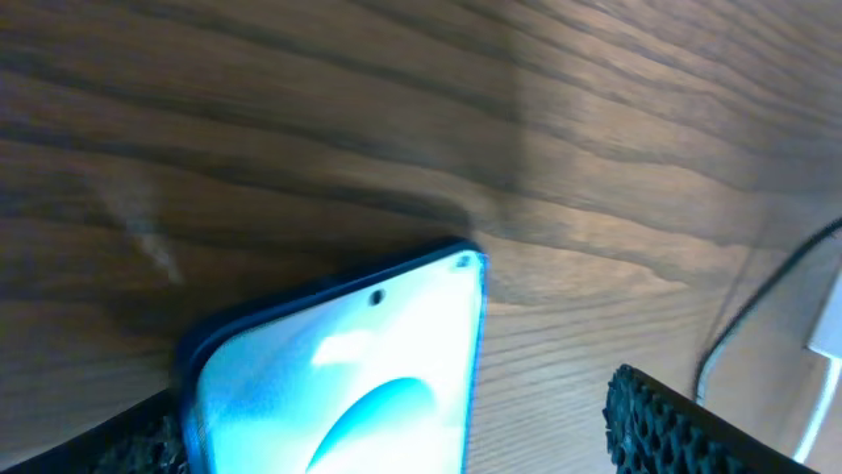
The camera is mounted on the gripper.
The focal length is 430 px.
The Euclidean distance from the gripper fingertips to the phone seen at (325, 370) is 2.2 cm.
